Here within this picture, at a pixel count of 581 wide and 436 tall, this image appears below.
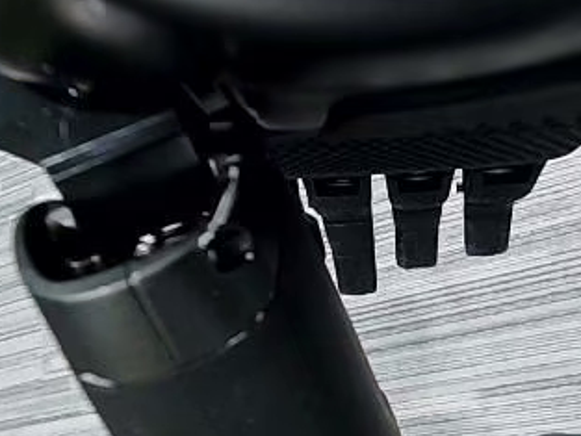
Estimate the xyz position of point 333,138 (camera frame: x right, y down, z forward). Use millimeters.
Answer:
(6, -10, 72)

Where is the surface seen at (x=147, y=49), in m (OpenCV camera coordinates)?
(-0.013, -0.015, 0.057)

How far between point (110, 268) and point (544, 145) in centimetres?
5.7

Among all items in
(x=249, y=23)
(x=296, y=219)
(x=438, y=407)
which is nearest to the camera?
(x=249, y=23)

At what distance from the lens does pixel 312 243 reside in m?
0.08

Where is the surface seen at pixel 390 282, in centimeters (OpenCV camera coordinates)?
(12.4, 7.9, 68.1)

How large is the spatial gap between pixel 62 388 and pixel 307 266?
91.8cm

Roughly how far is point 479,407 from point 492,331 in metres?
0.09

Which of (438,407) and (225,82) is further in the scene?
(438,407)

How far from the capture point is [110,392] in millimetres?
68

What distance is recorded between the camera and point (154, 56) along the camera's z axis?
0.06m

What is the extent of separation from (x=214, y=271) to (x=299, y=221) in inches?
0.66

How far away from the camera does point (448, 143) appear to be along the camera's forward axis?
0.242 feet

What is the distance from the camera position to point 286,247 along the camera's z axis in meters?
0.07

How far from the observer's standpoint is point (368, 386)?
0.273 feet

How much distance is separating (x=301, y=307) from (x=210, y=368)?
14mm

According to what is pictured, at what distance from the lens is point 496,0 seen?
53 millimetres

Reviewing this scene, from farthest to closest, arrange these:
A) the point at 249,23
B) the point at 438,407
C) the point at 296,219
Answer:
1. the point at 438,407
2. the point at 296,219
3. the point at 249,23

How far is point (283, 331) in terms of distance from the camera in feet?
0.23

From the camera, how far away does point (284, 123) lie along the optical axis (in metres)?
0.07

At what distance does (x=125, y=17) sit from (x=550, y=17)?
38 mm

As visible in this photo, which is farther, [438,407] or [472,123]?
[438,407]
